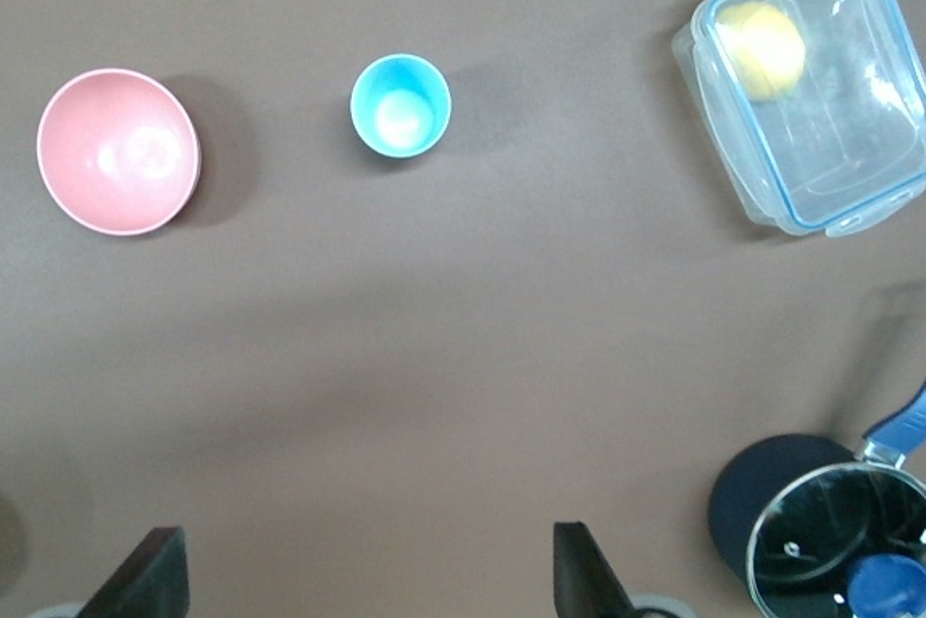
Only counting the approach direction, the small blue cup @ [400, 107] is forward of the fingertip plane by 0.41 m.
Lining up the fingers on the small blue cup @ [400, 107] means moving them 0.00 m to the right and 0.19 m up.
